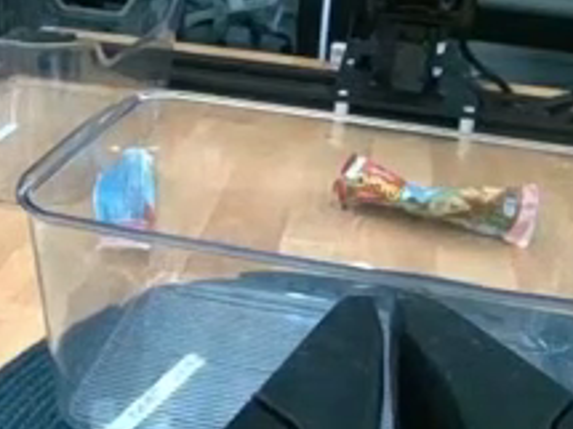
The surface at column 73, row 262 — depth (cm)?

29.8cm.

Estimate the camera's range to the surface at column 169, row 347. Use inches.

It's about 12.4in away.

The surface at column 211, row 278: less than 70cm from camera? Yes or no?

yes

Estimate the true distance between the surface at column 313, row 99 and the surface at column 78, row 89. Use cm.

Around 25.2cm, point to point.

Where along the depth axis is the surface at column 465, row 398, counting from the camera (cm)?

It's about 7.6cm away.

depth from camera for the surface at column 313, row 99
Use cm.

Looks like 75.7cm.

